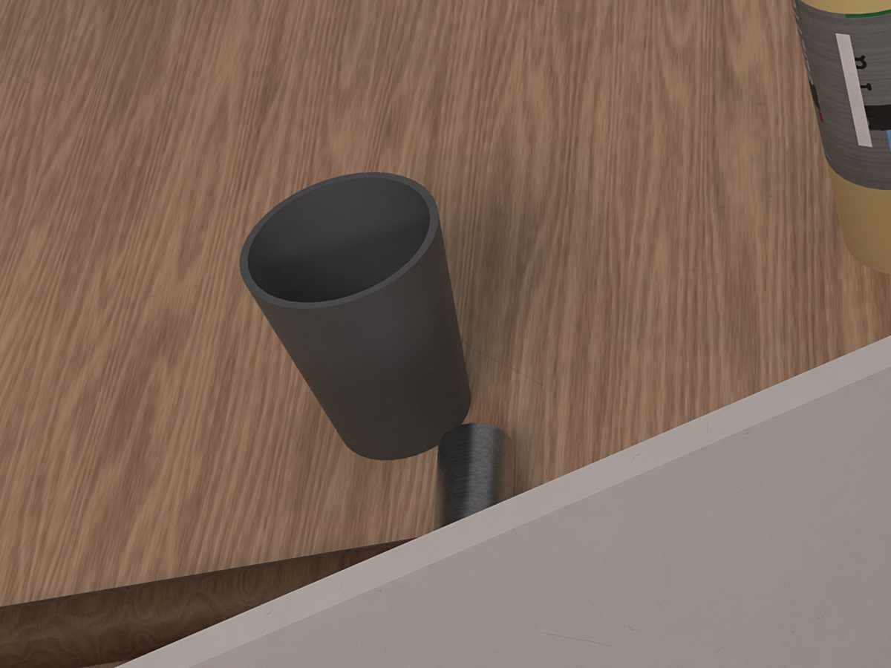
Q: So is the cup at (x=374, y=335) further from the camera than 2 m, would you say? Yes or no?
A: no
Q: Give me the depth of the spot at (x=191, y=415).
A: Looks like 0.956 m.
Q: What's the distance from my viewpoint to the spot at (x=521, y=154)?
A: 1.023 m from the camera.
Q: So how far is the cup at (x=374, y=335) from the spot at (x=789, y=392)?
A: Straight line: 0.197 m.
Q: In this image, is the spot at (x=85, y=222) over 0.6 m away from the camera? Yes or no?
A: yes
